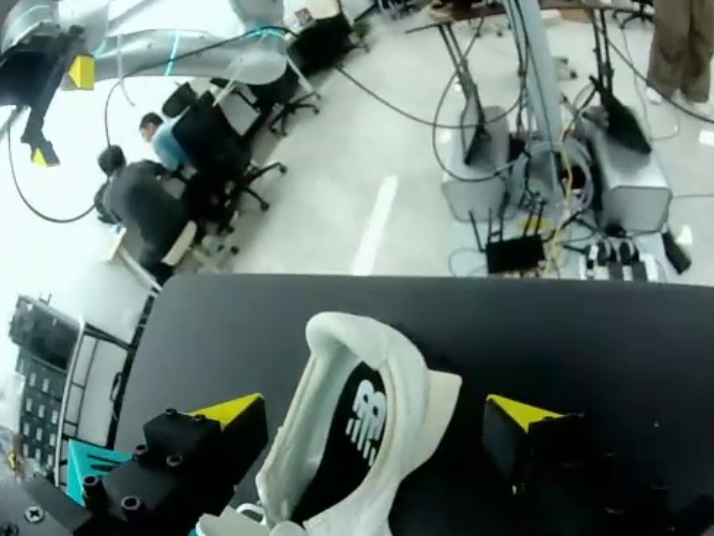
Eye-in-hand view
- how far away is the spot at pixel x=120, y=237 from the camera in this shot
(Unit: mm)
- The depth is 1845 mm.
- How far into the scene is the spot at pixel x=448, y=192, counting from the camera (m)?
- 0.954 m, roughly.
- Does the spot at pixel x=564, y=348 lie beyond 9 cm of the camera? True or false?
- True.
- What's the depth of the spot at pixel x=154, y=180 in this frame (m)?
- Looks like 1.584 m.
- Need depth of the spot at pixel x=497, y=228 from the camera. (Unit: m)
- Depth: 0.979 m.
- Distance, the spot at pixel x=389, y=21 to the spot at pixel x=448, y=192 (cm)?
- The distance is about 489.5 cm.
